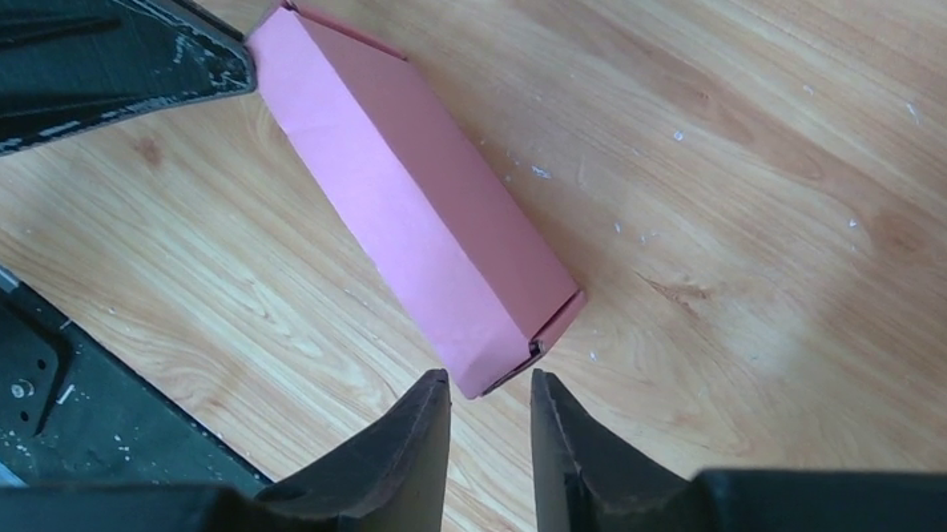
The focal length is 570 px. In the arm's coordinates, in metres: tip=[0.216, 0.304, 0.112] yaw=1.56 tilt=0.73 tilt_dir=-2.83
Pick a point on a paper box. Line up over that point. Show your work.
Paper box: at (480, 282)
Going straight down, the gripper lands at: (486, 366)
Gap right in the picture ≈ -0.001 m
Gap up in the picture ≈ 0.025 m
Picture right, in the arm's axes = (cos(yaw), sin(yaw)) = (cos(1.56), sin(1.56)) = (0.011, 1.000)
Picture up, in the arm's axes = (-sin(yaw), cos(yaw)) = (-1.000, 0.011)
Move = gap right * picture right + gap up * picture up = -0.001 * (0.011, 1.000) + 0.025 * (-1.000, 0.011) = (-0.025, -0.001) m
New position = tip + move = (0.216, 0.304) + (-0.025, -0.001) = (0.191, 0.303) m
Length of the move = sqrt((-0.025)^2 + (-0.001)^2) = 0.025 m
Lined up before moving (within 0.02 m)? 0.025 >= 0.02, so no
